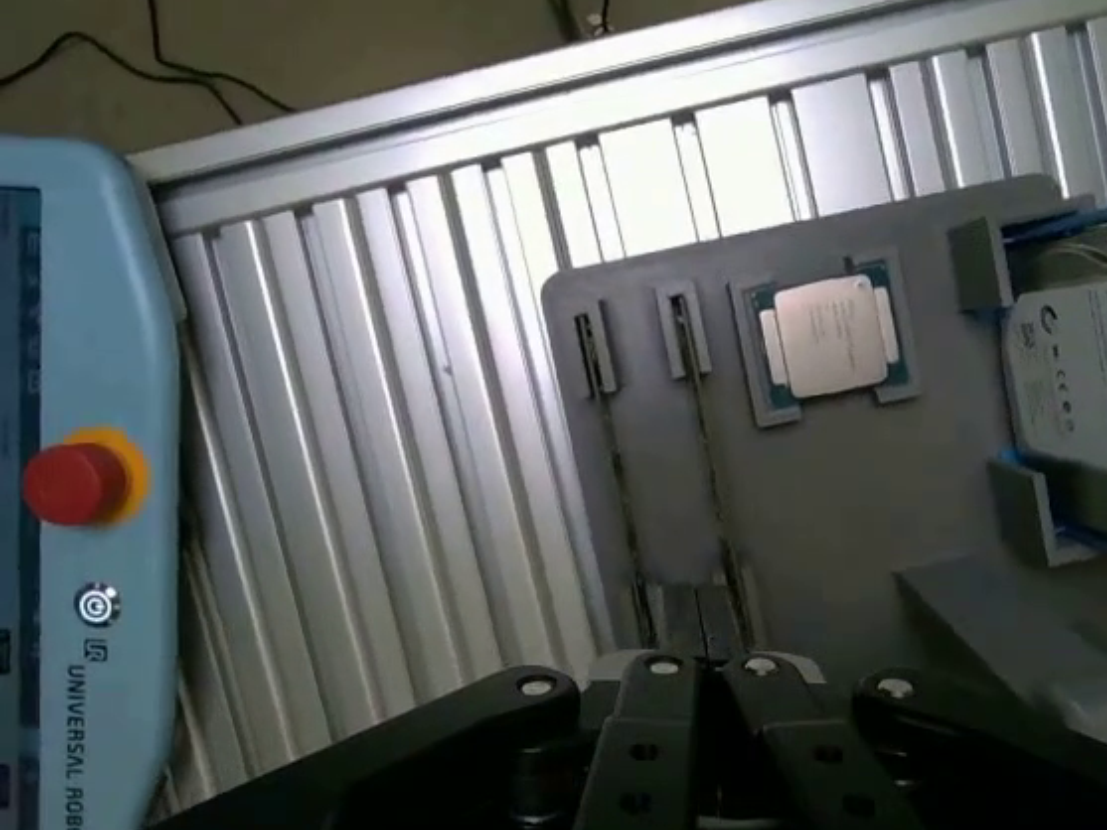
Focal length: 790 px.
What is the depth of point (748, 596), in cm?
29.6
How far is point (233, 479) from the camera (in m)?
0.328
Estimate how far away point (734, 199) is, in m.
0.314
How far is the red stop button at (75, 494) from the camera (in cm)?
27.9
